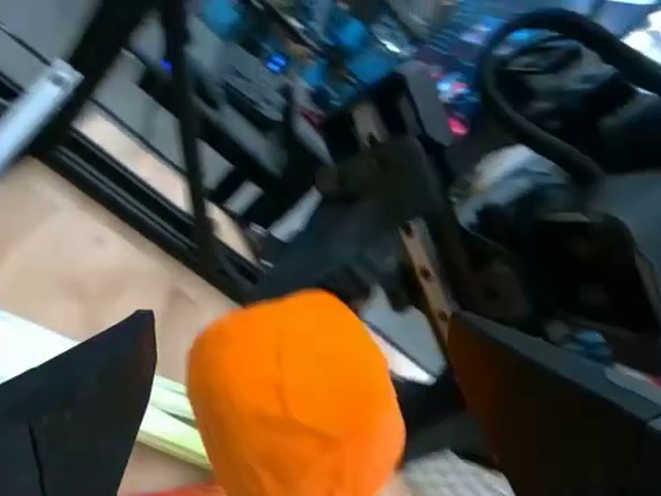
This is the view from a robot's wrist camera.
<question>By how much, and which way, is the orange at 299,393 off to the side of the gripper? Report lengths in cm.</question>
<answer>left: 0.2</answer>
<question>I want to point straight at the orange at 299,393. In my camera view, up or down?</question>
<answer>down</answer>
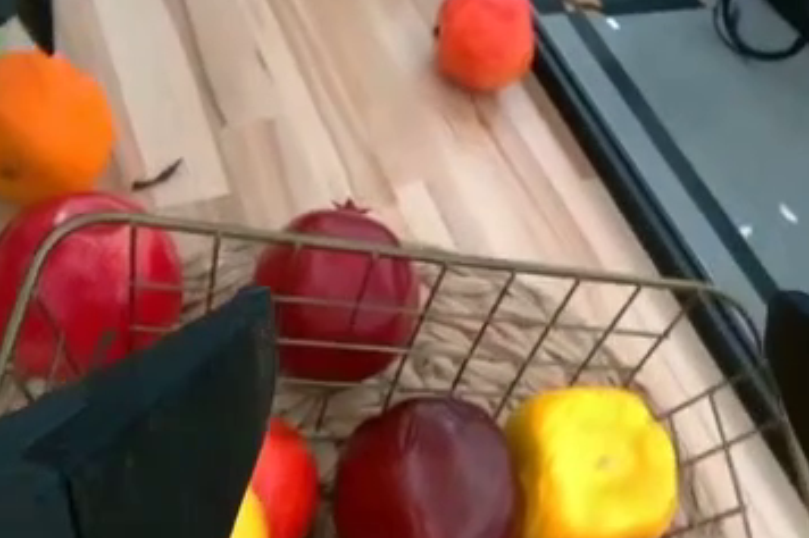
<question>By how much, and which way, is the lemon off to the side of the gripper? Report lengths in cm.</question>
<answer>right: 4.1</answer>
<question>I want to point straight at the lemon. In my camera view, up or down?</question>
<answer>down</answer>
